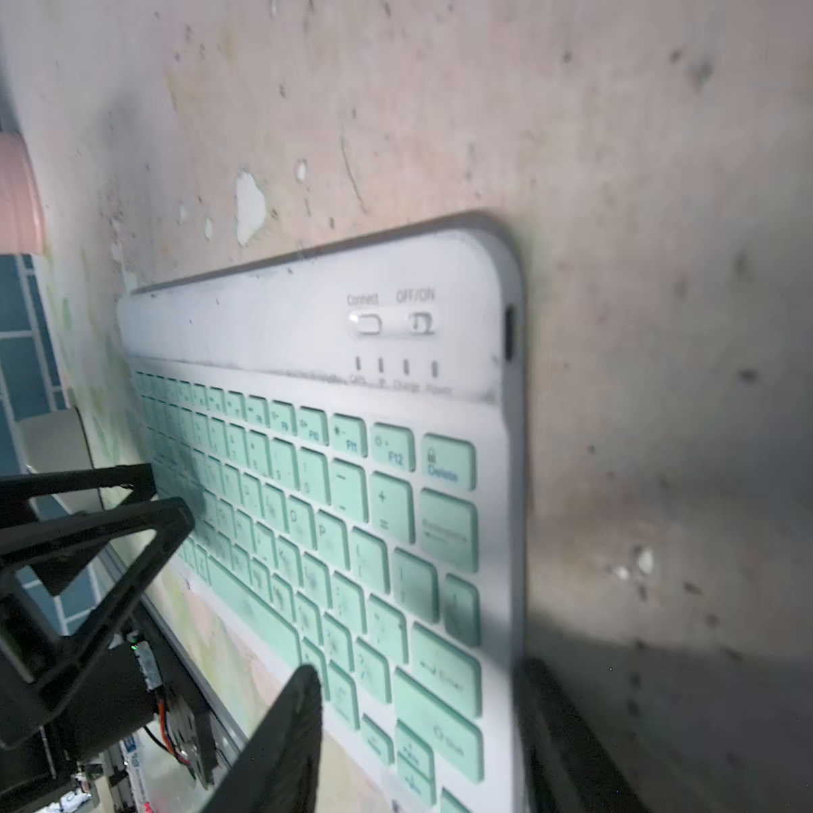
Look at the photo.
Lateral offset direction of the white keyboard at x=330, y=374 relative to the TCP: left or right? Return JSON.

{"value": "left"}

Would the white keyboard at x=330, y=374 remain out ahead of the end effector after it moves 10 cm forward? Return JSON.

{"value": false}

